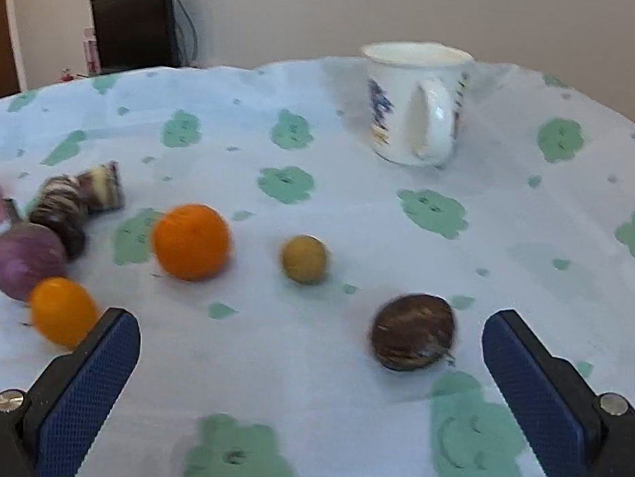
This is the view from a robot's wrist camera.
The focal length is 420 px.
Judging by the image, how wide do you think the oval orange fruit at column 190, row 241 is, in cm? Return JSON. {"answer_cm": 5}
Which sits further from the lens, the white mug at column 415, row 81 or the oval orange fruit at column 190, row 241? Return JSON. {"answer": "white mug"}
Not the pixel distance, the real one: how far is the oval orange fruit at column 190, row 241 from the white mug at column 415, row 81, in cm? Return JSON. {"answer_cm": 21}
